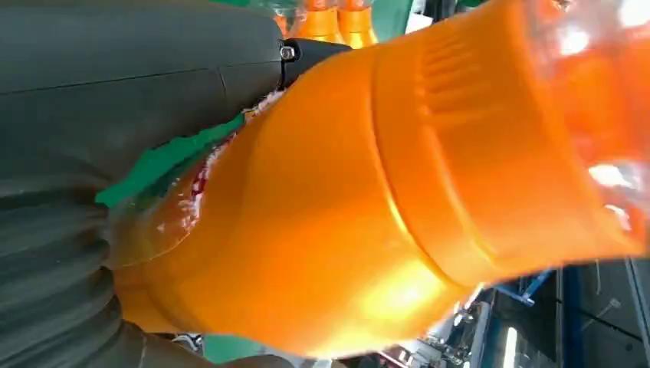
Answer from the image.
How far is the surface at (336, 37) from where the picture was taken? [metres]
Maybe 0.415 metres.
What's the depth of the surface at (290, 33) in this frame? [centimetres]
It's about 35.6 centimetres away.
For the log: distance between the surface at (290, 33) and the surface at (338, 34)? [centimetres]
Close to 8.7 centimetres.
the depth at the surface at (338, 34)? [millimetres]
Depth: 418 millimetres.
